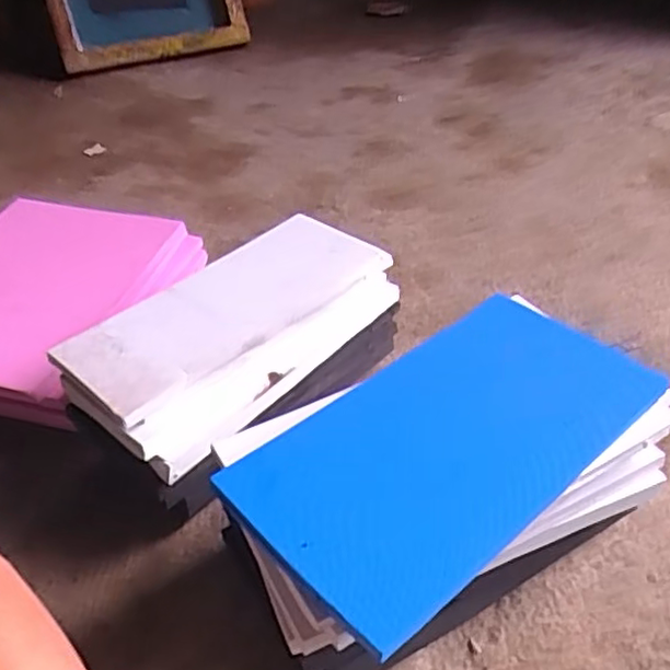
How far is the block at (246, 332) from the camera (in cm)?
62.3
